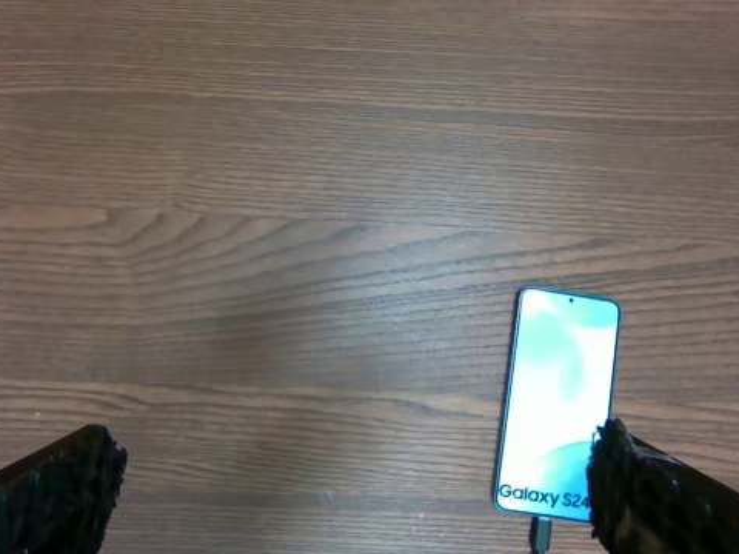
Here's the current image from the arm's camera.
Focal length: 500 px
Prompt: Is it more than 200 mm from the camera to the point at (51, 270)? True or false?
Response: True.

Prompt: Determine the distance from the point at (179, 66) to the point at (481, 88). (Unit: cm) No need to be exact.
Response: 23 cm.

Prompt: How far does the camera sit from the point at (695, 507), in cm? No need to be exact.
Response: 7 cm.

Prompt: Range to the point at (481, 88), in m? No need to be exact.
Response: 0.39 m.

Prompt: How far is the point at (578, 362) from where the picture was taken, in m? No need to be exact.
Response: 0.36 m.

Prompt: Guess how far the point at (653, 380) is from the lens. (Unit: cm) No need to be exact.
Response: 37 cm.

